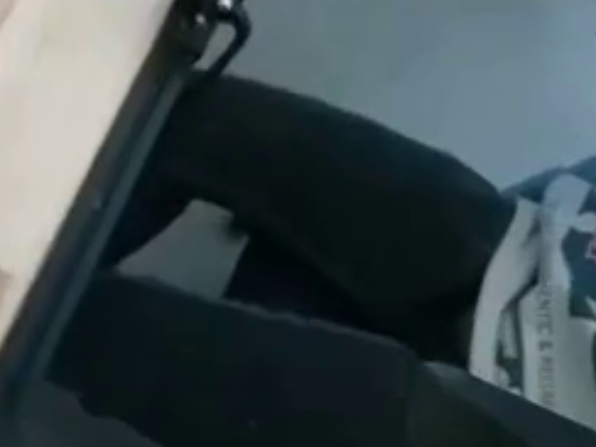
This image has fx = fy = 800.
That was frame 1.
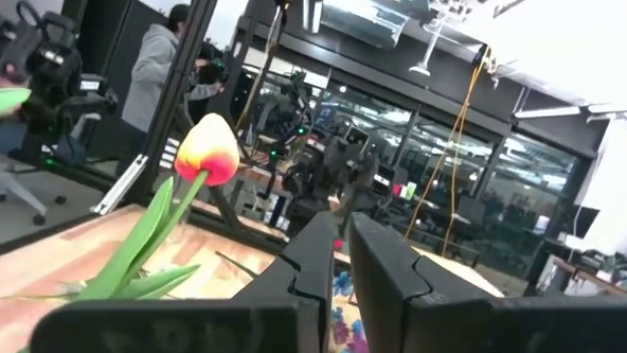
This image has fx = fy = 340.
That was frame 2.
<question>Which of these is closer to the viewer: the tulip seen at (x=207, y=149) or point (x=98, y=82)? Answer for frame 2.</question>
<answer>the tulip seen at (x=207, y=149)</answer>
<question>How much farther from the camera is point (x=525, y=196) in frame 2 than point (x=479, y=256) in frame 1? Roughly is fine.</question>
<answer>380 cm</answer>
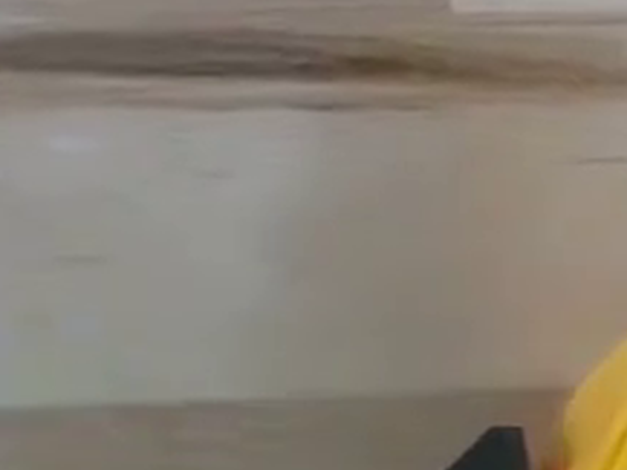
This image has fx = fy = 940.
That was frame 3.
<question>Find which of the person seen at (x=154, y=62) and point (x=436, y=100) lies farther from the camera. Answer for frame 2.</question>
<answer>point (x=436, y=100)</answer>
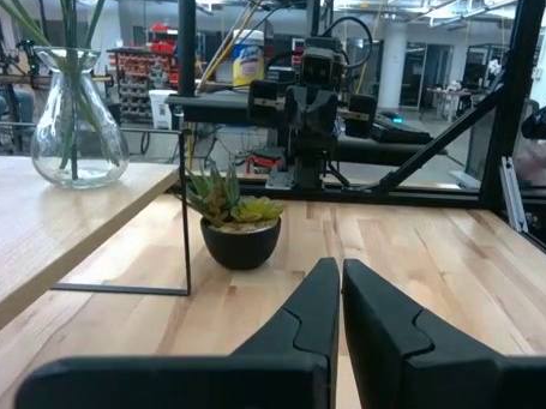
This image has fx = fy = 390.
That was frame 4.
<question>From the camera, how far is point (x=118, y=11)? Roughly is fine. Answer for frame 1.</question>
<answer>41 cm</answer>
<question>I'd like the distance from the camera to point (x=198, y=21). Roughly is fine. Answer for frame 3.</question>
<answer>11 cm</answer>
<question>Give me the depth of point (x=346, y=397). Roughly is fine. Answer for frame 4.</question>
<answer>32 cm</answer>
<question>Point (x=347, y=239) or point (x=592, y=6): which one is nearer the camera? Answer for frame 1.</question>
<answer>point (x=347, y=239)</answer>
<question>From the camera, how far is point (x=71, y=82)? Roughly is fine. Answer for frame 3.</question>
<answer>11 cm</answer>
